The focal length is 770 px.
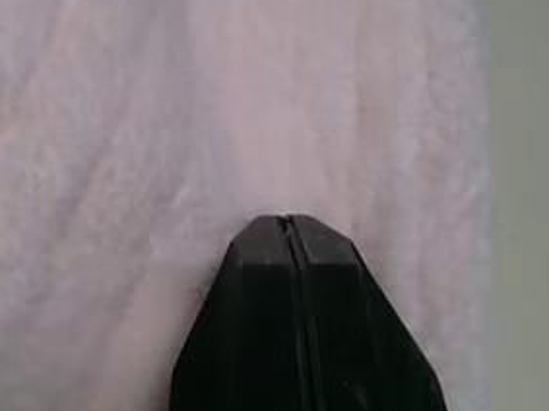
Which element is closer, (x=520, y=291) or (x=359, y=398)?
(x=359, y=398)

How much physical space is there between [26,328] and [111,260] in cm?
2.2

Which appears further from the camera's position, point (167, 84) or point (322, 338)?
point (167, 84)

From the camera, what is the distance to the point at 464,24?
0.20 meters

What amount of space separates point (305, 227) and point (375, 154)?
0.04 meters

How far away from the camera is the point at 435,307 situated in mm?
168

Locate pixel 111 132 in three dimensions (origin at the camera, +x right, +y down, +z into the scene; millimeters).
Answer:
(-36, -16, 166)

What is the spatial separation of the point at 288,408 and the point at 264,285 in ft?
0.09

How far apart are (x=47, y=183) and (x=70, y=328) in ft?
0.10

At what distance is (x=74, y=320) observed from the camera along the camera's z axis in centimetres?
15.2

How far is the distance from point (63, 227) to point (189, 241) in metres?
0.03

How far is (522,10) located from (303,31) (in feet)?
0.20

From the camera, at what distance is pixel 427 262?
0.17 metres

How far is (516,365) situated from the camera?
0.485 feet

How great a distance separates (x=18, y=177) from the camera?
0.510 feet

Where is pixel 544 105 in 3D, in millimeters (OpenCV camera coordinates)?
(64, -24, 186)

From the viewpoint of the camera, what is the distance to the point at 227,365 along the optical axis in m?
0.12

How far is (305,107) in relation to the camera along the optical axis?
0.19m

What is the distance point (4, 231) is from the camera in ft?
0.50

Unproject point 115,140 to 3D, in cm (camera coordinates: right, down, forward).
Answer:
(-3.5, -1.4, 16.6)

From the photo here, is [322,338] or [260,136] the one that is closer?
[322,338]
